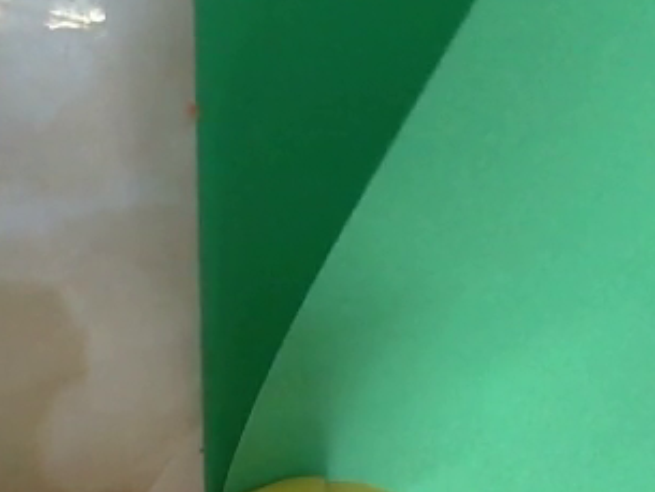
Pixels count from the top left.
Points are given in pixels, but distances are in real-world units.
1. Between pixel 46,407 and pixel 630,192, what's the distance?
0.076m
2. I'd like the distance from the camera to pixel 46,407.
0.074m
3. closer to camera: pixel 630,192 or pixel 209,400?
Pixel 209,400
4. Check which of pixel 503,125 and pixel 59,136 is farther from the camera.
Pixel 503,125
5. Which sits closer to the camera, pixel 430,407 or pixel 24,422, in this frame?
Pixel 24,422
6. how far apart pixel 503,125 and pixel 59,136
0.049m
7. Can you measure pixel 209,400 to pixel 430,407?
0.029m
